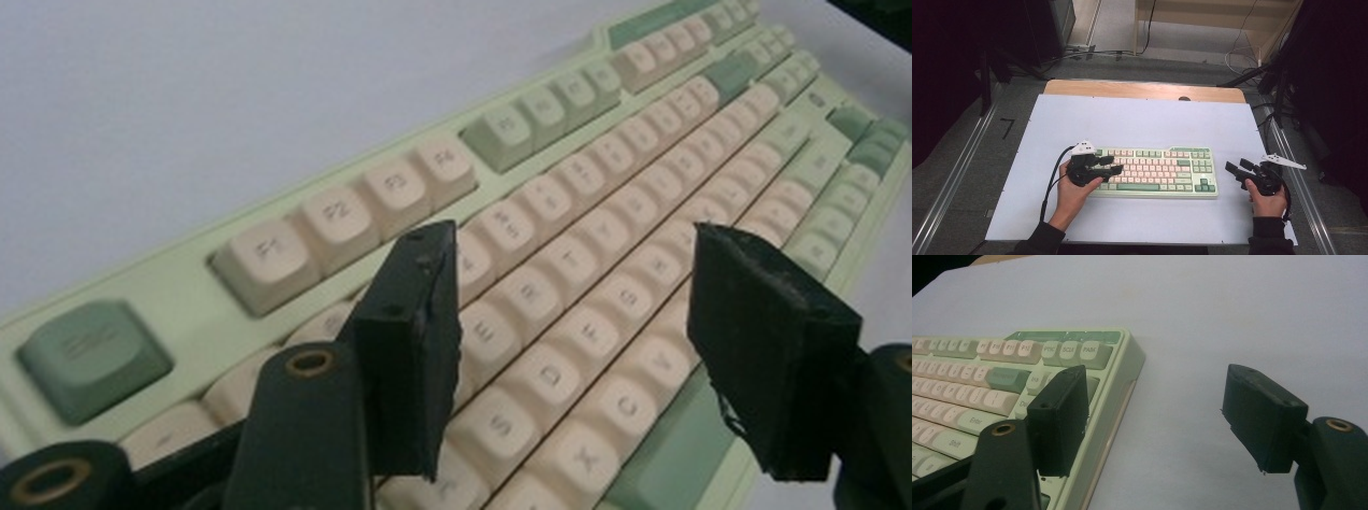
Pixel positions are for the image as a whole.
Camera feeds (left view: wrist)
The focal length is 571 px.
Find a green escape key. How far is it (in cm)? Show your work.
Pixel: (90, 359)
Opposite edges: (65, 314), (119, 400)
Apparent size = √((119 − 65)² + (400 − 314)²) = 102 px
Actual size ≈ 1.9 cm
Depth = focal length × actual size / apparent size = 571 × 1.9 / 102 = 10.6 cm
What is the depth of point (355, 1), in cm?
26.4
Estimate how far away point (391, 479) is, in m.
0.115
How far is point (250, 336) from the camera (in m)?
0.124
